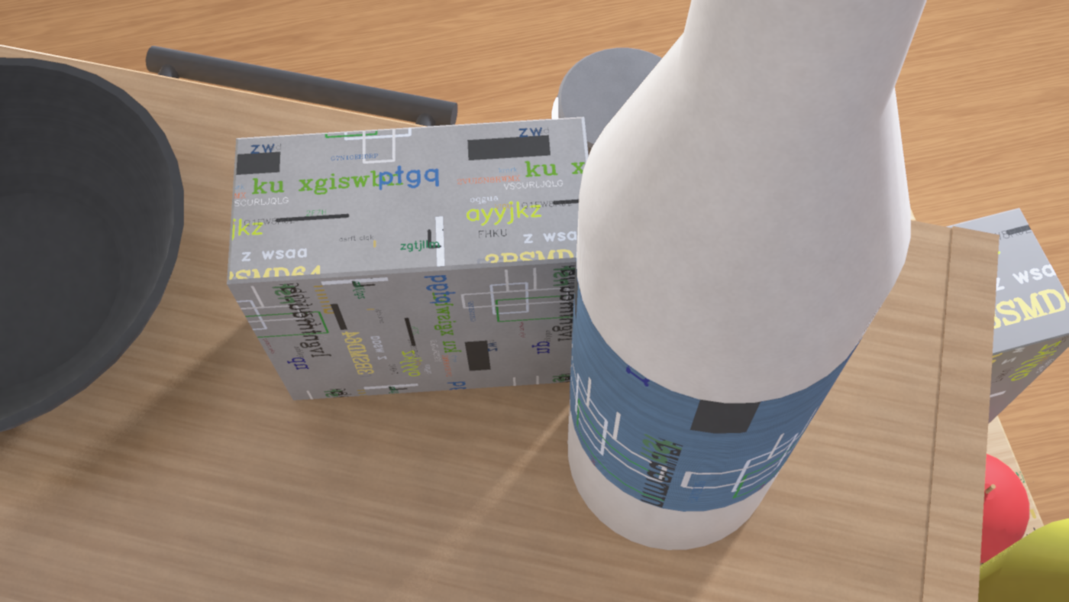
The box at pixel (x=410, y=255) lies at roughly 26.5 centimeters from the camera.
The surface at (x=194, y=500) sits 32.0 centimeters from the camera.
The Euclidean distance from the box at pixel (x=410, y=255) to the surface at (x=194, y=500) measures 11.1 centimeters.
